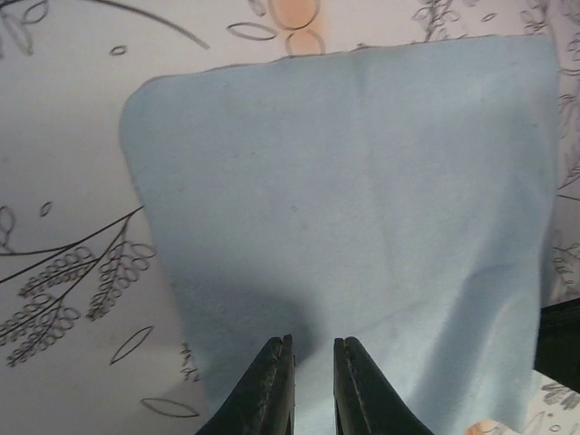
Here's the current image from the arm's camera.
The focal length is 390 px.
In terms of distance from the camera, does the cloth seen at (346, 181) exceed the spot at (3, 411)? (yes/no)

Yes

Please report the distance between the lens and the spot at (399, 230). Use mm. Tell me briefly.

The depth of the spot at (399, 230) is 112 millimetres.

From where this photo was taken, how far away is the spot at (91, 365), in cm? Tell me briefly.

Relative to the camera, the spot at (91, 365) sits at a depth of 8.4 centimetres.

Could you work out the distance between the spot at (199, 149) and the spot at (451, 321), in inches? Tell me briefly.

Straight-line distance, the spot at (199, 149) to the spot at (451, 321): 3.7 inches.

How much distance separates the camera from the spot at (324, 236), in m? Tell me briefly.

Looking through the camera, the spot at (324, 236) is about 0.103 metres away.

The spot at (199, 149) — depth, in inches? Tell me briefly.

The spot at (199, 149) is at a depth of 3.5 inches.

